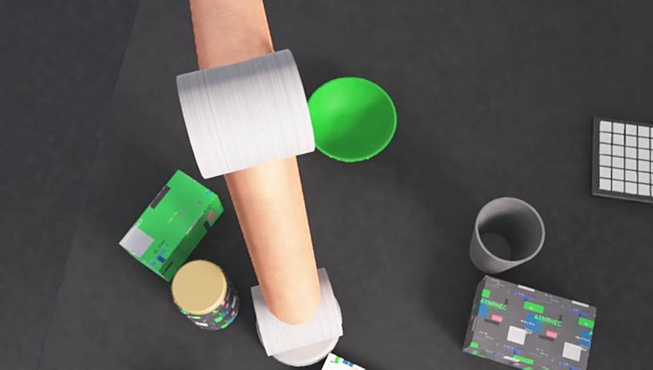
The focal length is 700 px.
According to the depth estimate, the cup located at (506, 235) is 1005 mm from the camera.
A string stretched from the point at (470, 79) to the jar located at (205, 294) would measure 546 mm.
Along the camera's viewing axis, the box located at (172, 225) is 955 mm out.
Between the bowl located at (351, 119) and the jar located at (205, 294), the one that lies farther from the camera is the bowl.
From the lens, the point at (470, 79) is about 1110 mm away.
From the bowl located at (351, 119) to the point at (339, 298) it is 281 mm.
